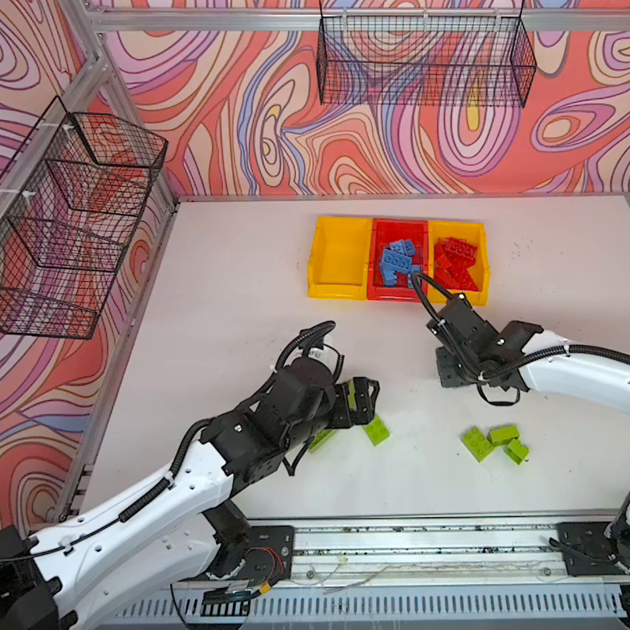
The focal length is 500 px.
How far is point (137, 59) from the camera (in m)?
1.00
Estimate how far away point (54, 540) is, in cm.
43.9
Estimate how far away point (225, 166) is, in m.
1.22
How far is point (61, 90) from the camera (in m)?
0.87
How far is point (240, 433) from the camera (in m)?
0.58
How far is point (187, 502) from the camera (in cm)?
51.2
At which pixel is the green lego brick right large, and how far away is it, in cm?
(475, 440), 84.4 cm
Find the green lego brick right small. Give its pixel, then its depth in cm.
(497, 435), 84.7 cm
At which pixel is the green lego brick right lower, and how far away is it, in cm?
(516, 450), 82.2 cm
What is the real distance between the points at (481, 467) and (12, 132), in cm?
91.2
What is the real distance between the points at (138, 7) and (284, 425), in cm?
80.6
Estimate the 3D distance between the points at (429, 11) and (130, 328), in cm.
88.8
